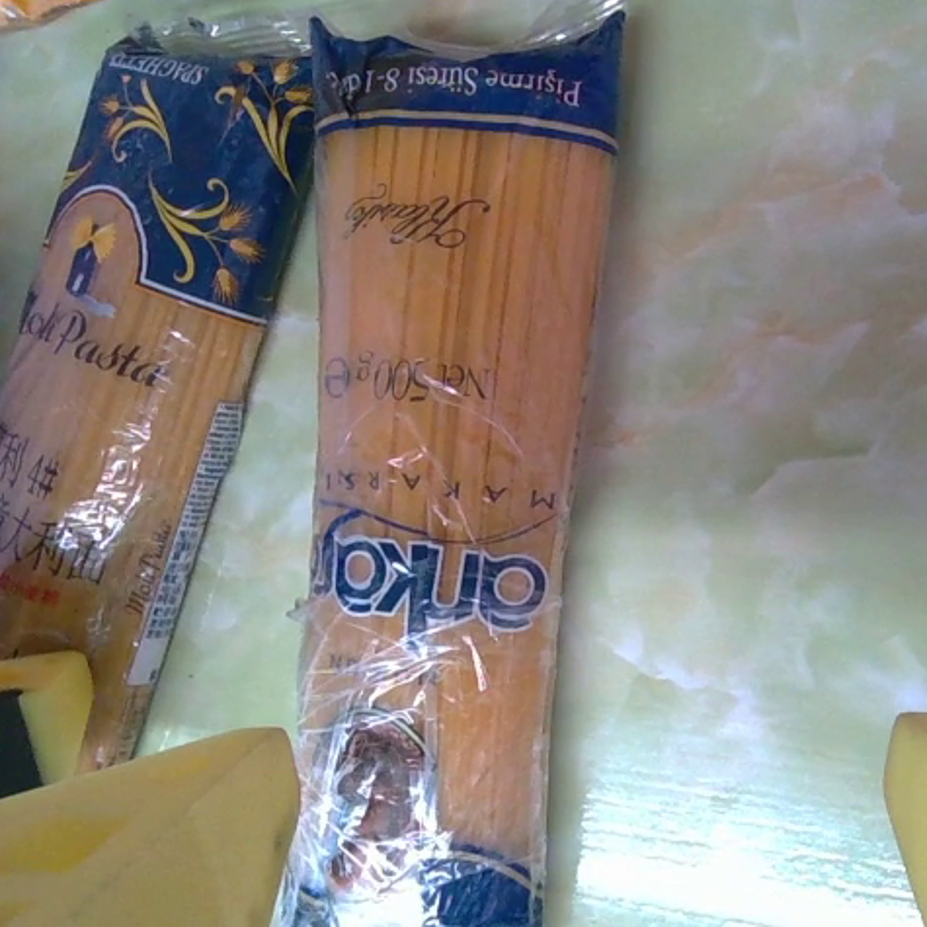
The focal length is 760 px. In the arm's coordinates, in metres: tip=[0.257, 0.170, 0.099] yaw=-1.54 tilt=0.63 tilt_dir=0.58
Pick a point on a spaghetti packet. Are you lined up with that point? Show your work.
Spaghetti packet: at (114, 430)
Going straight down, the gripper lands at: (726, 648)
Offset right in the picture: about -0.158 m
Offset up in the picture: about 0.059 m
Picture right, in the arm's axes = (cos(yaw), sin(yaw)) = (cos(-1.54), sin(-1.54)) = (0.031, -1.000)
Picture up, in the arm's axes = (-sin(yaw), cos(yaw)) = (1.000, 0.031)
Move = offset right * picture right + offset up * picture up = -0.158 * (0.031, -1.000) + 0.059 * (1.000, 0.031) = (0.054, 0.160) m
New position = tip + move = (0.257, 0.170) + (0.054, 0.160) = (0.311, 0.330) m
Distance to move = sqrt(0.054^2 + 0.160^2) = 0.169 m
Lined up (within 0.02 m)? 0.169 >= 0.02, so no
